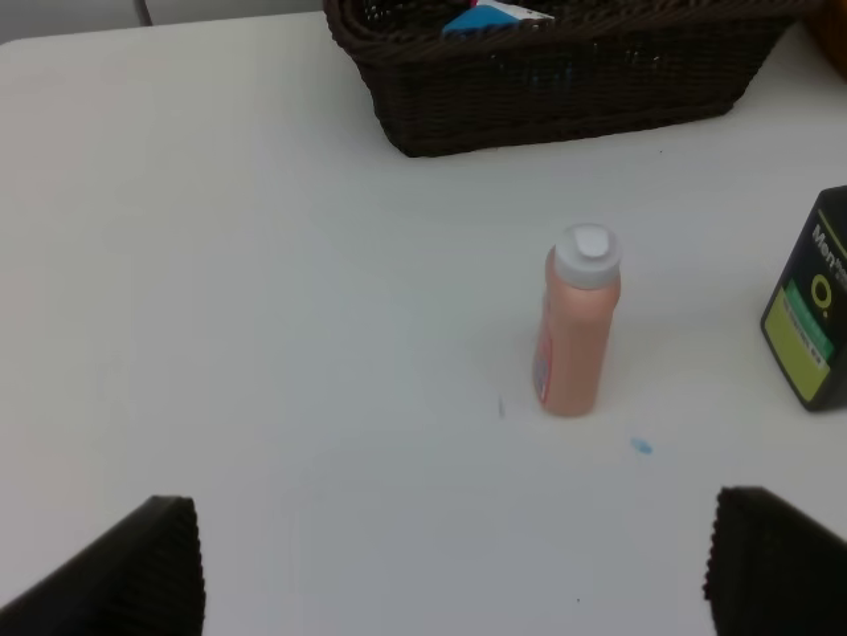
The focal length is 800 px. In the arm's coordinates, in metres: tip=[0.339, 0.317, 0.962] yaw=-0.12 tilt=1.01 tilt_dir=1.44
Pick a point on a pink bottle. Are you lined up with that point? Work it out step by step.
Pink bottle: pixel (584, 264)
Going straight down, the gripper lands: below the picture
Error right in the picture ≈ 0.065 m
Error up in the picture ≈ 0.168 m
Picture right, in the arm's axes = (cos(yaw), sin(yaw)) = (cos(-0.12), sin(-0.12)) = (0.993, -0.120)
Picture up, in the arm's axes = (-sin(yaw), cos(yaw)) = (0.120, 0.993)
Move = error right × picture right + error up × picture up = 0.065 × (0.993, -0.120) + 0.168 × (0.120, 0.993) = (0.085, 0.159) m
Target = tip + move = (0.339, 0.317) + (0.085, 0.159) = (0.424, 0.476) m
Length of the move = √(0.085² + 0.159²) = 0.180 m
Lined up (within 0.02 m)? 0.180 ≥ 0.02, so no
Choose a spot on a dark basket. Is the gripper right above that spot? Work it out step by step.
Dark basket: pixel (616, 65)
Going straight down, the gripper lands: below the picture
Error right in the picture ≈ 0.115 m
Error up in the picture ≈ 0.365 m
Picture right, in the arm's axes = (cos(yaw), sin(yaw)) = (cos(-0.12), sin(-0.12)) = (0.993, -0.120)
Picture up, in the arm's axes = (-sin(yaw), cos(yaw)) = (0.120, 0.993)
Move = error right × picture right + error up × picture up = 0.115 × (0.993, -0.120) + 0.365 × (0.120, 0.993) = (0.158, 0.349) m
Target = tip + move = (0.339, 0.317) + (0.158, 0.349) = (0.497, 0.666) m
Length of the move = √(0.158² + 0.349²) = 0.383 m
Lined up (within 0.02 m)? 0.383 ≥ 0.02, so no
